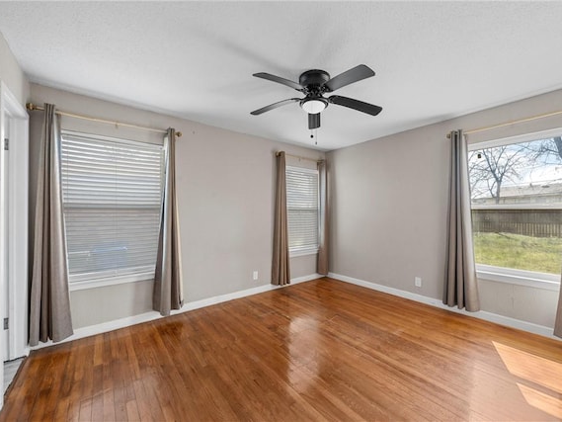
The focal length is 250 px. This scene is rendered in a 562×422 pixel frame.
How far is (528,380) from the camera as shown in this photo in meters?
1.88

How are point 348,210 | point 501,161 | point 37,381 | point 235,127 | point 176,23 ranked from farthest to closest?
point 348,210, point 235,127, point 501,161, point 37,381, point 176,23

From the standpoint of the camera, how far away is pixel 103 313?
290 centimetres

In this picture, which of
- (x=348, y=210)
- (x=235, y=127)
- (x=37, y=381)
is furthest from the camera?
(x=348, y=210)

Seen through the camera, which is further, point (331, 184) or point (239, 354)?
point (331, 184)

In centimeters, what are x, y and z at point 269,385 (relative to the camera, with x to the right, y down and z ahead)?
(-8, 134, 195)

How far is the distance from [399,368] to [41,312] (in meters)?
3.27

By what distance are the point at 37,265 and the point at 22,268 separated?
13 cm

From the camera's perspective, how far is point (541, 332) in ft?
8.36

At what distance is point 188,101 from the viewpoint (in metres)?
2.94

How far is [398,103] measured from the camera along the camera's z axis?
2.88m

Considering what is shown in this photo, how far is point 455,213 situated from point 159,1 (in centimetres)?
355

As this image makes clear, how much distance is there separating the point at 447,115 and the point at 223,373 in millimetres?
3871

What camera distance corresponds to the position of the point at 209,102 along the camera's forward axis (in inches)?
116

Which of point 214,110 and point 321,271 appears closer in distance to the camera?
point 214,110

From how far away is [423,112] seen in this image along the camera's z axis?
10.2ft

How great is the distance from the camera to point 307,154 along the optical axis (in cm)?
489

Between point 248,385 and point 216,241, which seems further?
point 216,241

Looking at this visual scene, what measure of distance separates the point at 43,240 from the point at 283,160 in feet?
10.3

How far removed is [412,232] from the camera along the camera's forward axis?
3752 millimetres

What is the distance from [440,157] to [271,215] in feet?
8.77

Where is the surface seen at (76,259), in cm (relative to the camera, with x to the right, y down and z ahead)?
(-213, 51, 276)

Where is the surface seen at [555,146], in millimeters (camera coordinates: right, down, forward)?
(2941, -686, 2549)
